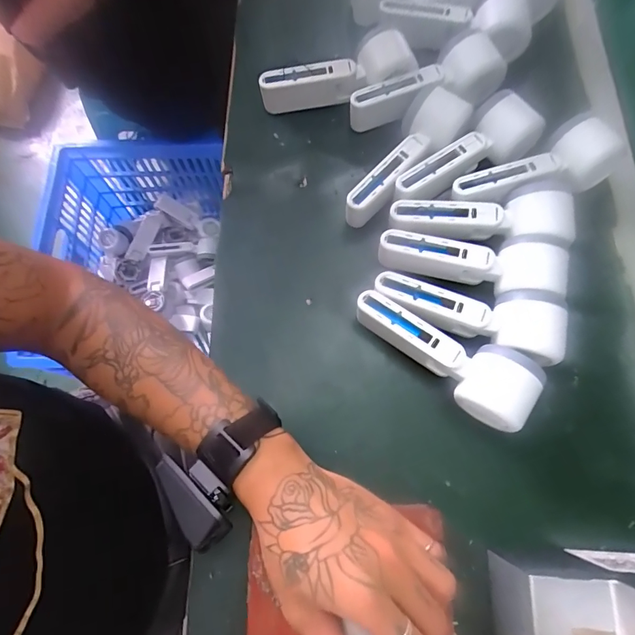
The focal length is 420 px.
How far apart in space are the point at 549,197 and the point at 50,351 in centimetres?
45.0

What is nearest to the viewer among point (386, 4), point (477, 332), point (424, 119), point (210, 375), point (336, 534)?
point (336, 534)

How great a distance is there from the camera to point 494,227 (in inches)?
15.41

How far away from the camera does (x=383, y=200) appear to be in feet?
1.362

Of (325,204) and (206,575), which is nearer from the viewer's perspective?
(206,575)

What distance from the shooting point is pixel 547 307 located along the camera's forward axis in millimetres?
343

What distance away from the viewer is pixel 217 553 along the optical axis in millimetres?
342

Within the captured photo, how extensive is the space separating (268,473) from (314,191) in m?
0.289

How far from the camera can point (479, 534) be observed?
0.345 meters

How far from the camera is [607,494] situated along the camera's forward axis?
1.152 ft

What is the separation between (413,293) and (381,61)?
0.245 meters

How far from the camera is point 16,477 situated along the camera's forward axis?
0.890ft

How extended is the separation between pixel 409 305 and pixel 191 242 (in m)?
0.726

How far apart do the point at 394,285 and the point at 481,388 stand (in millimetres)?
113

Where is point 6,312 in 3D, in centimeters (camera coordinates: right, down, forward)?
(-21.3, -0.3, 28.6)

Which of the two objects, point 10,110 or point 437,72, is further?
point 10,110

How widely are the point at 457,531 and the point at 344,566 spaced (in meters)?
0.143

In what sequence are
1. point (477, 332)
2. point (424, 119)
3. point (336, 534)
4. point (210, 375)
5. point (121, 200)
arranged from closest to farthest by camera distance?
point (336, 534) → point (210, 375) → point (477, 332) → point (424, 119) → point (121, 200)

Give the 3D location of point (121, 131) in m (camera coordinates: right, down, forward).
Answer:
(-0.387, -0.368, 0.828)

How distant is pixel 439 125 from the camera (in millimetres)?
415

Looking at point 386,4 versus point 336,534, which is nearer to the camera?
point 336,534

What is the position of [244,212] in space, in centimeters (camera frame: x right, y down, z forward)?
(-7.5, -10.8, 43.0)

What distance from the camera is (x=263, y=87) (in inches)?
17.18
